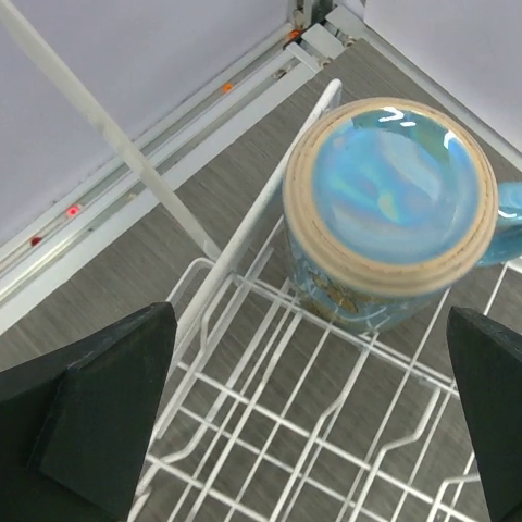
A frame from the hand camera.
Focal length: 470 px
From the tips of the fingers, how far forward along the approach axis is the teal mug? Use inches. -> about 1.8 inches
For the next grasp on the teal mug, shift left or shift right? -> right
